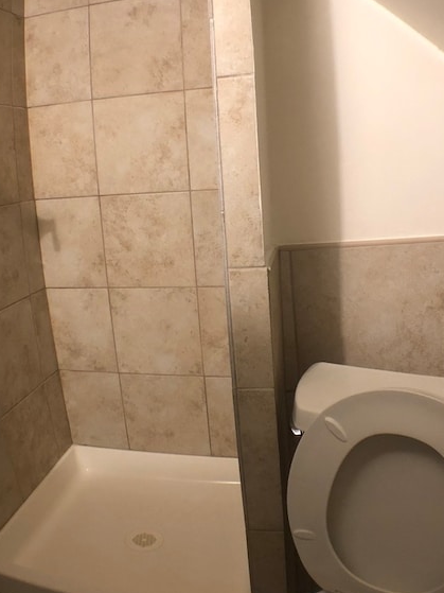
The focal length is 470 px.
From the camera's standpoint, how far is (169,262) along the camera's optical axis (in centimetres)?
153

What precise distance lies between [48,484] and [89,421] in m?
0.24

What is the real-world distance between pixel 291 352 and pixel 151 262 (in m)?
0.62

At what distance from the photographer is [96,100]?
56.4 inches

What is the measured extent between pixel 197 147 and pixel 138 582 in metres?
1.23

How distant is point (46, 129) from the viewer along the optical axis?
4.87ft

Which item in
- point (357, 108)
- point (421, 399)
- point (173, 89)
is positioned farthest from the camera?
point (173, 89)

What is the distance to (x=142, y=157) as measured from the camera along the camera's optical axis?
1.45m

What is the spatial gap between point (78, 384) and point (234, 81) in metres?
1.25

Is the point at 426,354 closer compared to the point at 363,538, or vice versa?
the point at 363,538

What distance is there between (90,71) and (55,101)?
0.50 feet

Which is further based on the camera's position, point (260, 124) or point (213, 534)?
point (213, 534)

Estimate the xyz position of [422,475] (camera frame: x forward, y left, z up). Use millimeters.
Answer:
(869, -351, -312)

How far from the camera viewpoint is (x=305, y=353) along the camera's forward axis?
1.15 metres

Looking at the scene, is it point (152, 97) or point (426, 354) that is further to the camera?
point (152, 97)

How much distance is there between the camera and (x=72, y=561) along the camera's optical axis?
1.36m

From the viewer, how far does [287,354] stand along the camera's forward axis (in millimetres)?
1152

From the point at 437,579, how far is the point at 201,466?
931mm

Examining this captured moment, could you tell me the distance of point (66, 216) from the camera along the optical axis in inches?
60.7

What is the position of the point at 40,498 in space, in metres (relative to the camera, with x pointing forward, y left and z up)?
(1.54, 0.59, -0.65)

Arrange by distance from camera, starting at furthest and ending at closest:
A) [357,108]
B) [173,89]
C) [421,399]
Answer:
[173,89] → [357,108] → [421,399]

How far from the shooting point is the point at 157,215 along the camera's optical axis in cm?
150

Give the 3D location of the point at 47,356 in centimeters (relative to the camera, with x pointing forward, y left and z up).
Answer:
(162, 61, -21)
